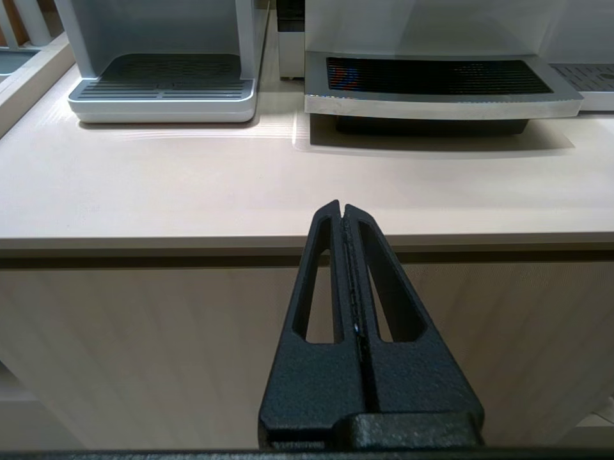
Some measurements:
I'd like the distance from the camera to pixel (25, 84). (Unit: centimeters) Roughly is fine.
about 53 centimeters

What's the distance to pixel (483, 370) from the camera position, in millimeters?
about 539 millimeters

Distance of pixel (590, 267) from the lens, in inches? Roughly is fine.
about 16 inches

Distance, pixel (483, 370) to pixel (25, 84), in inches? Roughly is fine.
about 27 inches

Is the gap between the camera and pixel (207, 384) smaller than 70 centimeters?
yes

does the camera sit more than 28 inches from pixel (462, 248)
no

